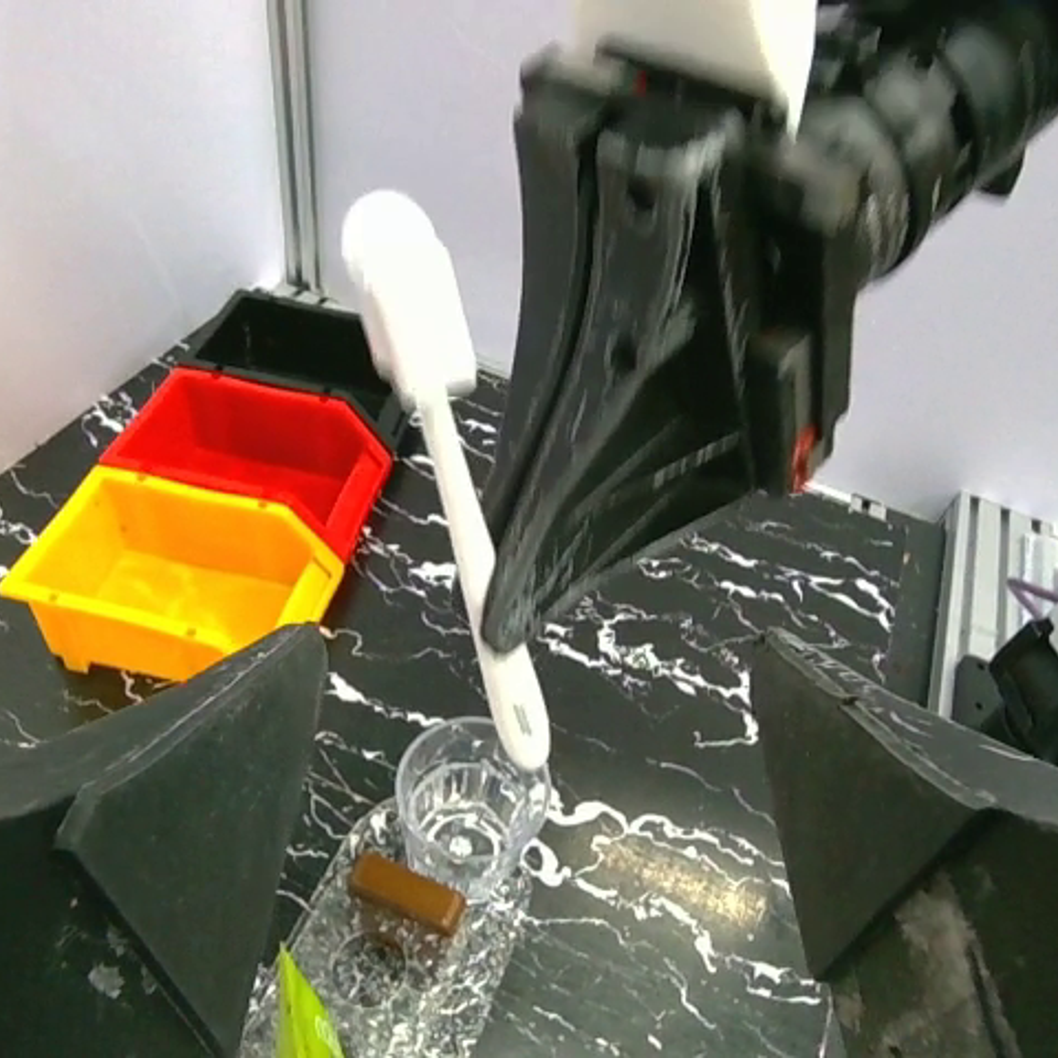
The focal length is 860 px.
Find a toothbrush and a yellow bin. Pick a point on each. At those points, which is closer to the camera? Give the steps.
Toothbrush: at (395, 254), depth ≈ 13.9 cm
Yellow bin: at (155, 574), depth ≈ 63.4 cm
Compare the depths: 13.9 < 63.4
Closer: toothbrush
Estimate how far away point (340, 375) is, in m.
0.80
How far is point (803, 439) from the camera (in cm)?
20.9
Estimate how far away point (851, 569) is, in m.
0.74
